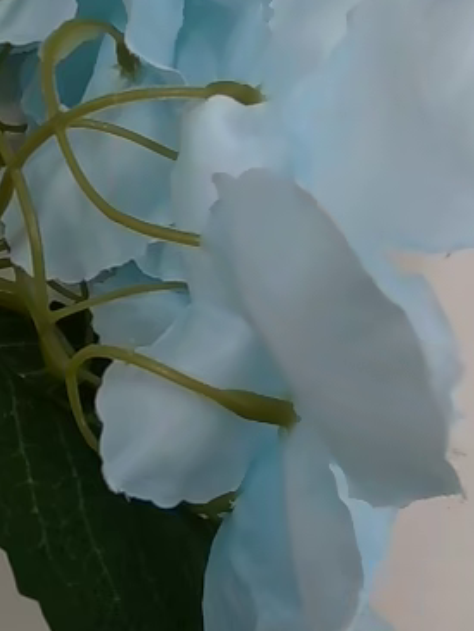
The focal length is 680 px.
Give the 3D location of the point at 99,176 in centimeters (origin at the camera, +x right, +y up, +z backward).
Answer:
(-2.2, 2.2, -10.7)

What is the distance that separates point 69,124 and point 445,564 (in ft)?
0.495

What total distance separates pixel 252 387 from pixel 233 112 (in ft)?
0.119

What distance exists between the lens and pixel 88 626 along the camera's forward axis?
9.1cm

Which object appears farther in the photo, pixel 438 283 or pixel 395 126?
pixel 438 283

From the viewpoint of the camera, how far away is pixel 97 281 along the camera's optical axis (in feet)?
0.381

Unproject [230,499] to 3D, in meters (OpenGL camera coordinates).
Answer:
(-0.001, -0.027, -0.100)

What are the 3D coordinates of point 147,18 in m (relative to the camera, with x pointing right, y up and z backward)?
(-0.013, 0.043, -0.098)

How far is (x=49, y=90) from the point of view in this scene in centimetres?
10.5

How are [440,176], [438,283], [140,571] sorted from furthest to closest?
[438,283] > [140,571] > [440,176]

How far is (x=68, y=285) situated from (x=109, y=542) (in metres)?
0.045

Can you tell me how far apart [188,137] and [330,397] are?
4.4cm

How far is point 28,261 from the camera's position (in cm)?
11.2

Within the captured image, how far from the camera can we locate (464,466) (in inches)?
7.43

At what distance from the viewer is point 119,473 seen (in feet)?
0.296

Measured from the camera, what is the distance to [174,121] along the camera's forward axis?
0.104 metres

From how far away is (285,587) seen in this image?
0.286ft

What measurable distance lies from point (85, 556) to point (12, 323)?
0.146 feet

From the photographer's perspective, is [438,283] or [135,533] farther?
[438,283]

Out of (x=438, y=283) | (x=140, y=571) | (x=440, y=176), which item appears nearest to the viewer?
(x=440, y=176)

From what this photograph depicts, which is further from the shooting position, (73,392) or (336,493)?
(73,392)

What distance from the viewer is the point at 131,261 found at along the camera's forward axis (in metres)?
0.110
